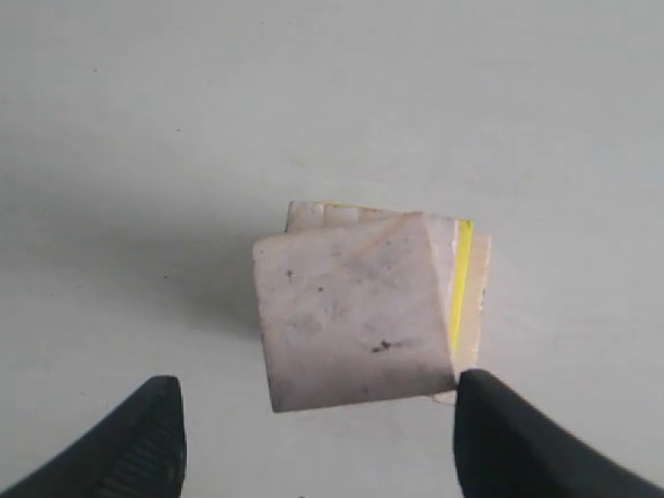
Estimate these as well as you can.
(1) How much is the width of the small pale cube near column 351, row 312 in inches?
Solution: Around 1.5 inches, I'd say.
